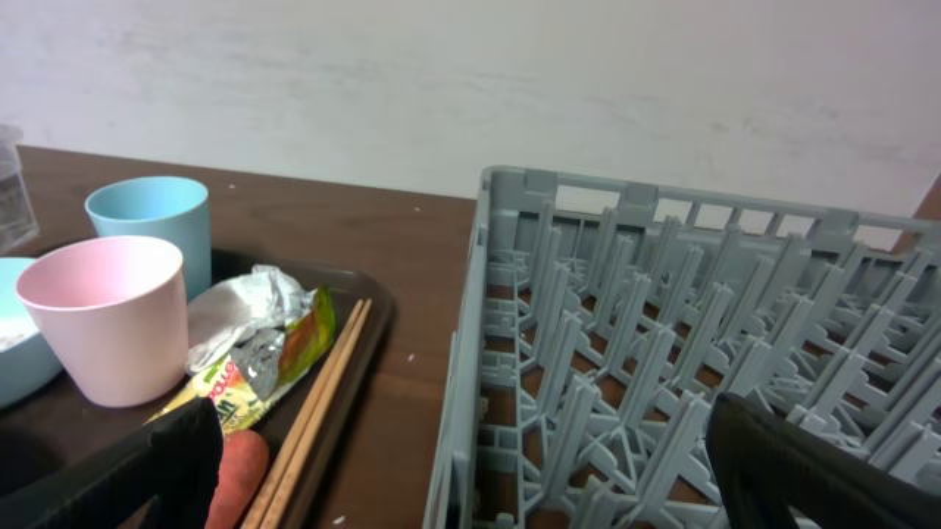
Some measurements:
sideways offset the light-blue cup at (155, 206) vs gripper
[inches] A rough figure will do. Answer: 9 in left
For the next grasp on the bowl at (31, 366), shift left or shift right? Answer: left
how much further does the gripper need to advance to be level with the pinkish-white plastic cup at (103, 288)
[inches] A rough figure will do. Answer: around 7 in
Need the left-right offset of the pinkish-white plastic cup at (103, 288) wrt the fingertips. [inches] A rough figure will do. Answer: 9 in left
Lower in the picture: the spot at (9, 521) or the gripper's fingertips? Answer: the spot at (9, 521)
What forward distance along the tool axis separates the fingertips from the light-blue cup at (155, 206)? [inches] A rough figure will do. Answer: around 11 in
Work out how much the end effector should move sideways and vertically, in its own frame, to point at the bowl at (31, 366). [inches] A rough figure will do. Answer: 10 in left / 4 in down
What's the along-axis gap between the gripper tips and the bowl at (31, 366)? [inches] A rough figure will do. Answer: around 6 in
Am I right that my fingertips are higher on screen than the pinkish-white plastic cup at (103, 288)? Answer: no
